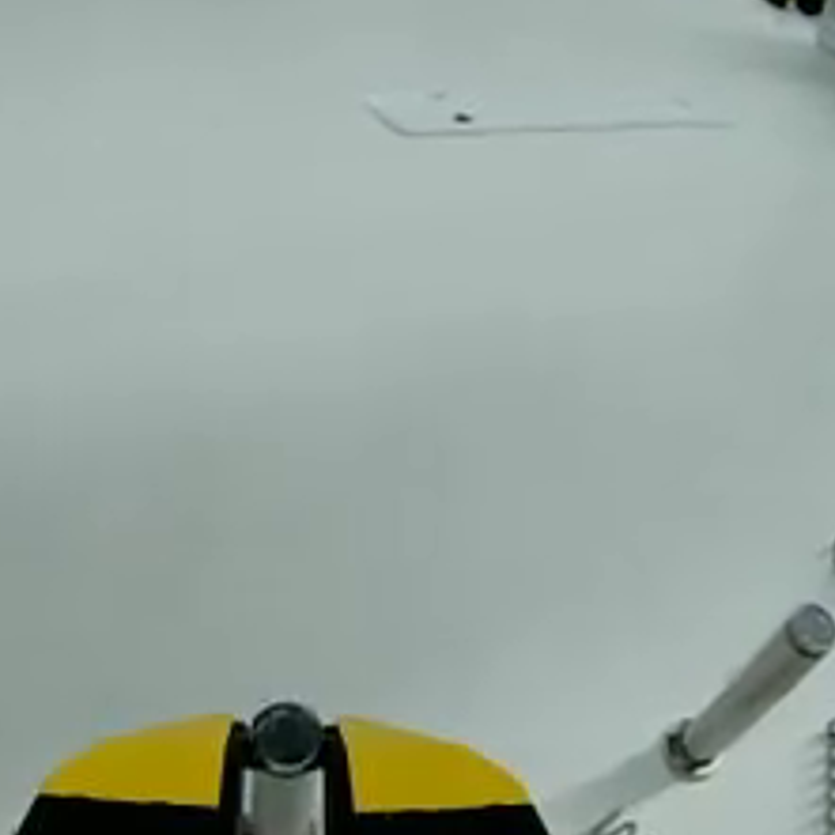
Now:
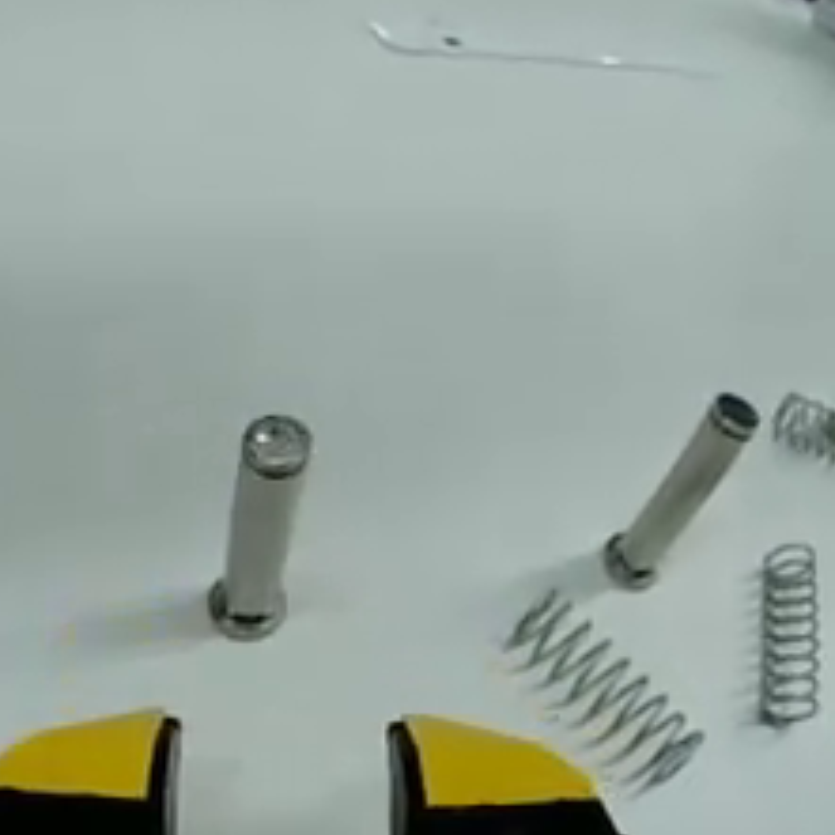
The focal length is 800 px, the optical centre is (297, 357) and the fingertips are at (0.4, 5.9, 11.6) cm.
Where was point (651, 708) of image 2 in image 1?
out of view
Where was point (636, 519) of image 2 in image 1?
[699, 718]
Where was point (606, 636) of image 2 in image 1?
out of view
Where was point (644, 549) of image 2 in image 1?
[707, 742]
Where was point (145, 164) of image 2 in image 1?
[140, 300]
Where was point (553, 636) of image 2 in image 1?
out of view
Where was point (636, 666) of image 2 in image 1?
out of view
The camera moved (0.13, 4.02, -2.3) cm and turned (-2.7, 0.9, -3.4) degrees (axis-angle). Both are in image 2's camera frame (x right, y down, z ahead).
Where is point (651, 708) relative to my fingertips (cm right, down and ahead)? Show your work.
In image 1: out of view, so can't triangulate
Depth by eye ~ 16.0 cm
Right of the camera ~ 8.2 cm
Down from the camera ~ 8.2 cm
From the fingertips = (right, down, depth) - fingertips = (8.2, 8.2, 16.0) - (0.4, 5.9, 11.6) = (7.8, 2.3, 4.4) cm
If I closed now, would that point be between the fingertips? no
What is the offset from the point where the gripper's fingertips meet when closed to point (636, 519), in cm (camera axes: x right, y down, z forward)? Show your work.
In image 1: (699, 718)
Lens distortion: too large to triangulate
Depth by eye ~ 18.4 cm
Right of the camera ~ 8.5 cm
Down from the camera ~ 4.0 cm
From the fingertips = (right, down, depth) - fingertips = (8.5, 4.0, 18.4) - (0.4, 5.9, 11.6) = (8.1, -1.9, 6.8) cm
If I closed now, would that point be between the fingertips? no
